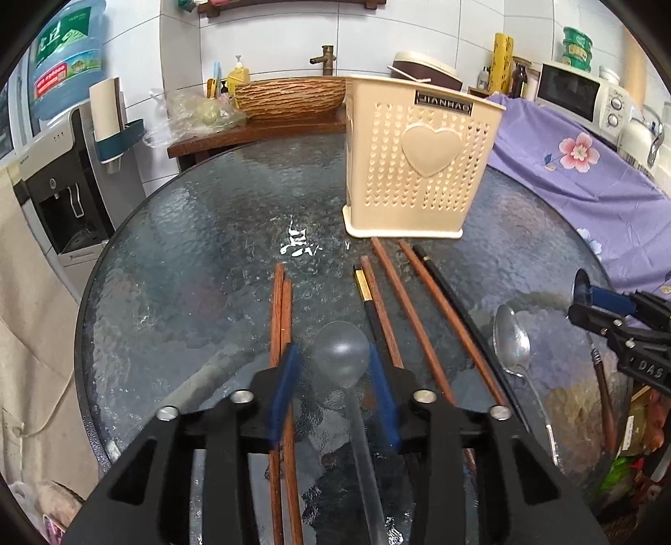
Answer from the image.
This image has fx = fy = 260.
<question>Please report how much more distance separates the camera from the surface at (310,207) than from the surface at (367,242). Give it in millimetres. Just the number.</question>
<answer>46</answer>
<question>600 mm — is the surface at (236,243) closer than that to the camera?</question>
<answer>yes</answer>
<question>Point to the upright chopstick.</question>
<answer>upright chopstick not found</answer>
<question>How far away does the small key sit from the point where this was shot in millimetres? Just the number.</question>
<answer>can't see any small key</answer>
